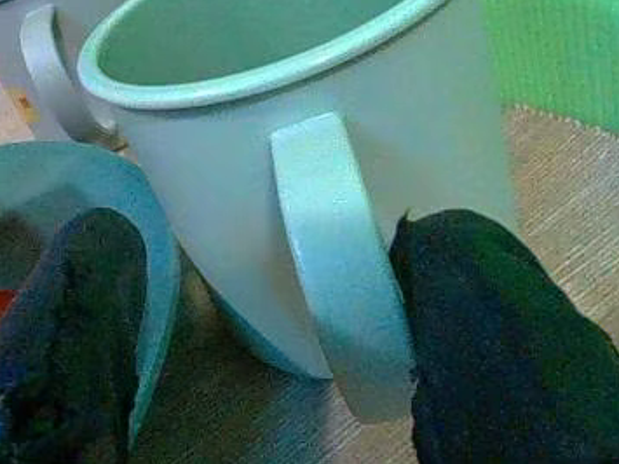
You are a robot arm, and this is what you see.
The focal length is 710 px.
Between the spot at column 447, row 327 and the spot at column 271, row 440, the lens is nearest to the spot at column 447, row 327.
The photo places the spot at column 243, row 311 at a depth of 0.153 metres.
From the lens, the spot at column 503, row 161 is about 0.159 metres away.
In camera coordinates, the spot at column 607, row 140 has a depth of 0.194 metres.
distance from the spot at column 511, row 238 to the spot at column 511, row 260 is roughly 0.008 metres
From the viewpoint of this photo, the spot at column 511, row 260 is 0.083 metres away.
